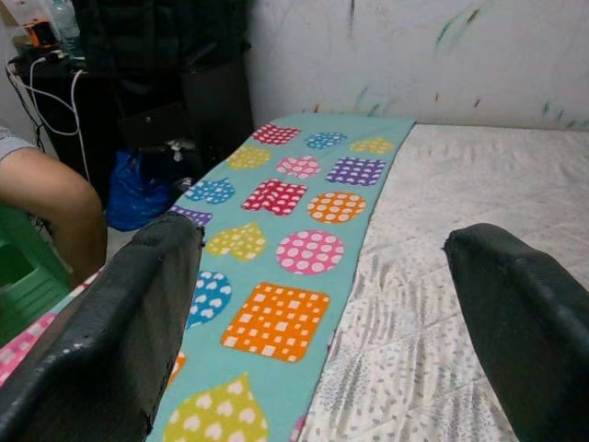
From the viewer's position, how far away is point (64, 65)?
1.21 metres

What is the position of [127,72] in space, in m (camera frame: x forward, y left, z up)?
(1.101, 0.493, 0.429)

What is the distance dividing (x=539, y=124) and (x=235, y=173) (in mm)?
910

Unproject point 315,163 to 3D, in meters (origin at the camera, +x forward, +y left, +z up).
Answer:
(1.018, -0.056, 0.147)

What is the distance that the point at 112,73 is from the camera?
3.649 feet

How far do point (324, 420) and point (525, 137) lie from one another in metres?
0.99

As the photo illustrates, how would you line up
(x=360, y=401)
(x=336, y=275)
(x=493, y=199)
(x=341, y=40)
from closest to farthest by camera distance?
(x=360, y=401)
(x=336, y=275)
(x=493, y=199)
(x=341, y=40)

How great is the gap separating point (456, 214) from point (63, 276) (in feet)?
3.48

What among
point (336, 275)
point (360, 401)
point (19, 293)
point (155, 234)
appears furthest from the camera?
point (19, 293)

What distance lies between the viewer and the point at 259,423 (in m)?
0.45

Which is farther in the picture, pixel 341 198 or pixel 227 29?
pixel 227 29

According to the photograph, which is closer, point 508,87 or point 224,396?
point 224,396

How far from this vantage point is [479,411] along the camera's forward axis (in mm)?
440

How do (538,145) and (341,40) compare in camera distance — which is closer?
(538,145)

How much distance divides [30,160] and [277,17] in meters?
0.87

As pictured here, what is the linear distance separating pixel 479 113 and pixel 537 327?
1265 millimetres

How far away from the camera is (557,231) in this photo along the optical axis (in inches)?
27.63

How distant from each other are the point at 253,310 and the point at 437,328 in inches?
11.12

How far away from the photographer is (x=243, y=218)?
0.84 meters

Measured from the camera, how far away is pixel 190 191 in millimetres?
948

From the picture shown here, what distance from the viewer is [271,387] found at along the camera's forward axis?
19.36 inches

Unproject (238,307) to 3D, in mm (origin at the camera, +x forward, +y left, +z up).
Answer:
(618, 92, -147)

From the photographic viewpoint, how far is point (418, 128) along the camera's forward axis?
117.9cm
